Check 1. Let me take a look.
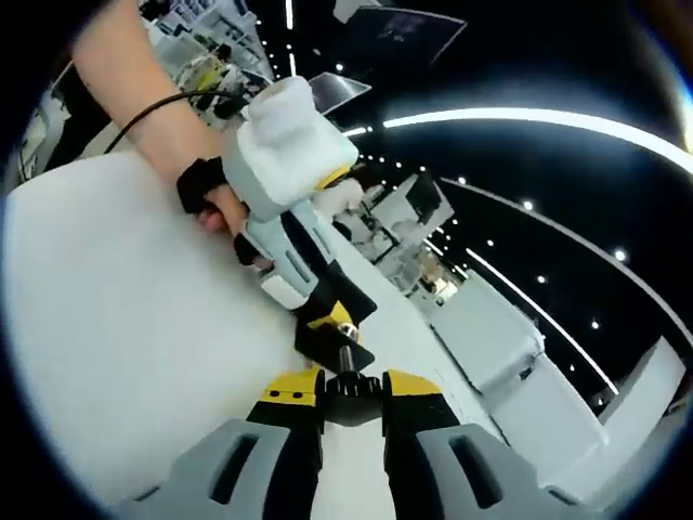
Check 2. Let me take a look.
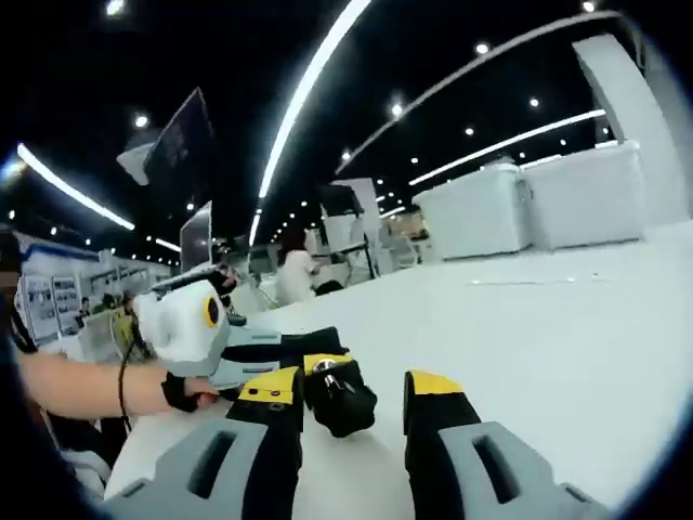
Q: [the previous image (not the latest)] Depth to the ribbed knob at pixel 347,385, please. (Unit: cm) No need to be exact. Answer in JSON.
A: {"result_cm": 10}
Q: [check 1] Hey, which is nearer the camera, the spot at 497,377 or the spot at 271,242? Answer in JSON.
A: {"result": "spot at 271,242"}
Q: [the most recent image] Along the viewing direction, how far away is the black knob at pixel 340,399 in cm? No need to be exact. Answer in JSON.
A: {"result_cm": 10}
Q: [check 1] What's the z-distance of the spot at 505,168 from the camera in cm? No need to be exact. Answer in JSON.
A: {"result_cm": 259}
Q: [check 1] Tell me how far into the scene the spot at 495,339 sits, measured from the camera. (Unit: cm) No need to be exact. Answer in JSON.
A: {"result_cm": 61}
